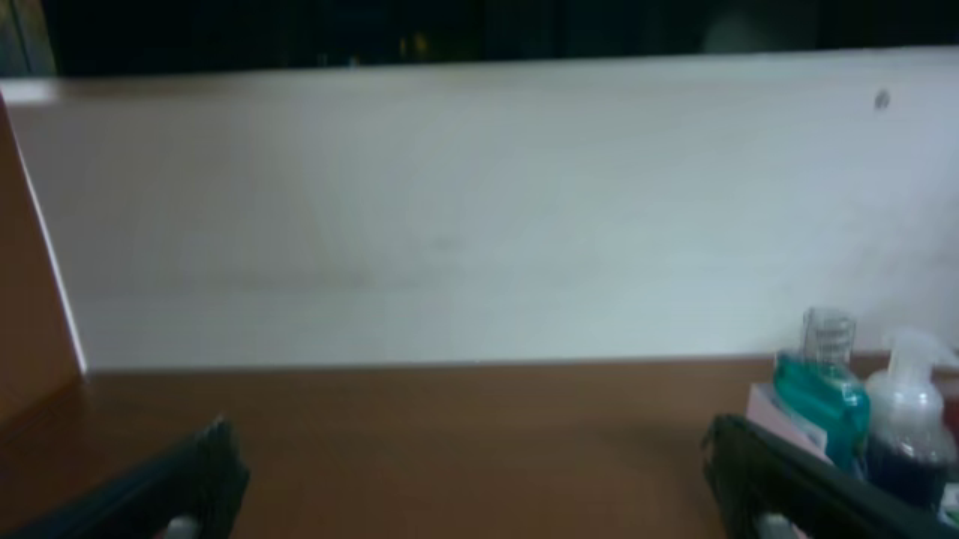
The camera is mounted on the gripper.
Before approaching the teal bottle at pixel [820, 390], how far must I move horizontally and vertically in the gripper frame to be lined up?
Right 25.2cm; down 16.5cm
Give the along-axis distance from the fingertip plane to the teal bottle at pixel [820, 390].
21.2cm
